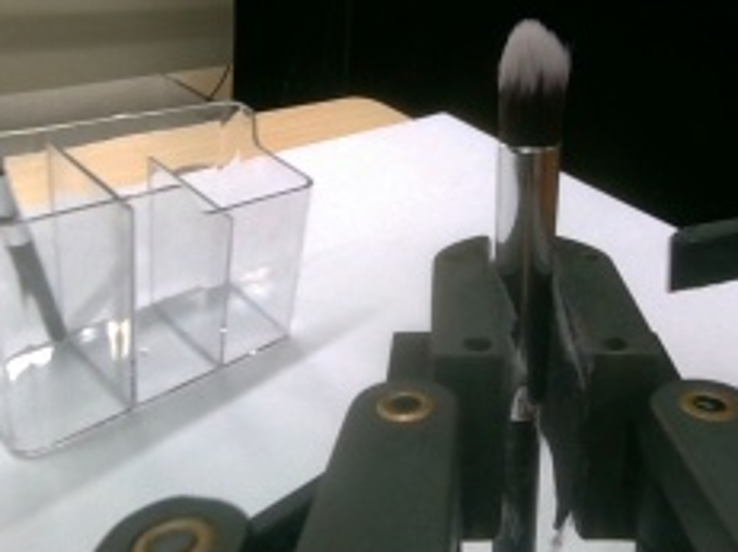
makeup brush position in the image: (525, 189)
